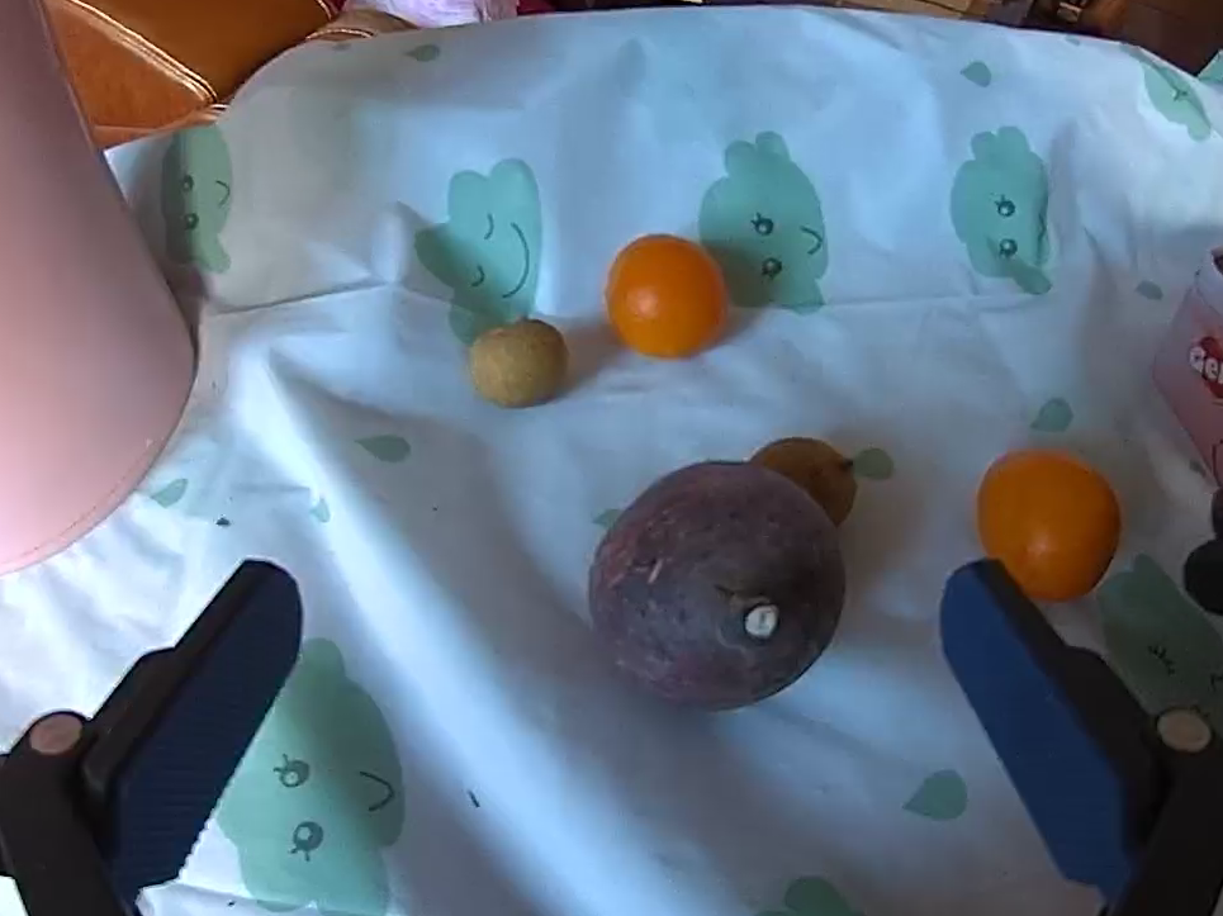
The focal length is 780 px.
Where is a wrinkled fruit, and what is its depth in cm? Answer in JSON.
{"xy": [720, 569], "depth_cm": 13.0}
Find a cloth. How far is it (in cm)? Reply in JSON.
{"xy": [565, 901], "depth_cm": 11.9}
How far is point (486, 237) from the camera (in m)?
0.254
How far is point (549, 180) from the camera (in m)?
0.250
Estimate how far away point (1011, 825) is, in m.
0.124
